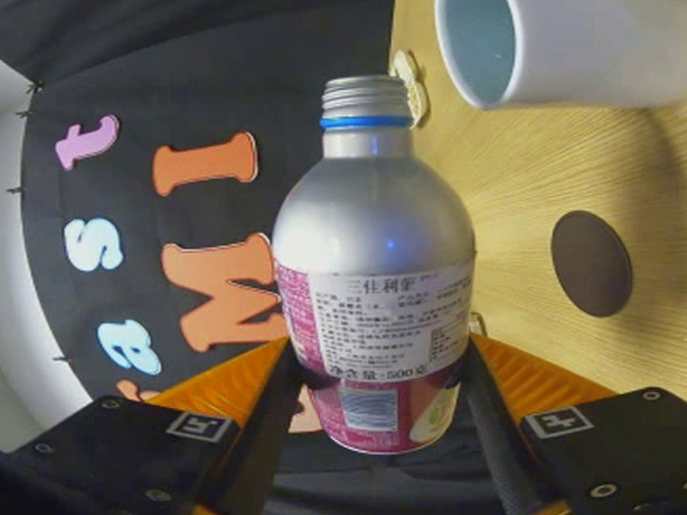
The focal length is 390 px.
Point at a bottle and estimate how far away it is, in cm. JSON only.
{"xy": [371, 226], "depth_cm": 10.0}
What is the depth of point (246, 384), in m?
0.104
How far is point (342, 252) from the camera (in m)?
0.100
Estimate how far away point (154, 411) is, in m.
0.074
